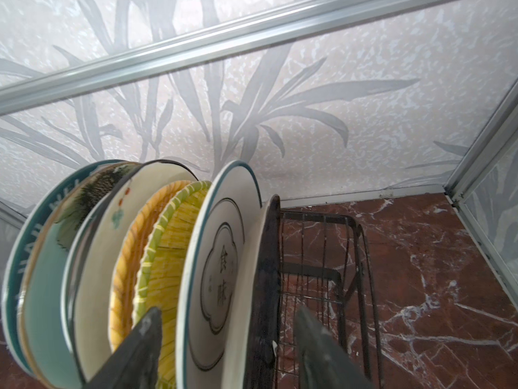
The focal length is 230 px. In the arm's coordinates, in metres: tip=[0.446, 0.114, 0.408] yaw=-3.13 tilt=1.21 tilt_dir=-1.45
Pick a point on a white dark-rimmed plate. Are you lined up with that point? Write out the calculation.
White dark-rimmed plate: at (217, 263)
Going straight down, the gripper lands at: (289, 382)
Offset right in the picture ≈ -0.028 m
Offset up in the picture ≈ 0.060 m
Picture right, in the arm's axes = (cos(yaw), sin(yaw)) = (cos(-3.13), sin(-3.13)) = (-1.000, -0.012)
Picture up, in the arm's axes = (-sin(yaw), cos(yaw)) = (0.012, -1.000)
Move = offset right × picture right + offset up × picture up = -0.028 × (-1.000, -0.012) + 0.060 × (0.012, -1.000) = (0.029, -0.060) m
New position = tip + move = (0.446, 0.114) + (0.029, -0.060) = (0.475, 0.054) m
Length of the move = √(0.029² + (-0.060)²) = 0.067 m
Lined up (within 0.02 m)? 0.067 ≥ 0.02, so no
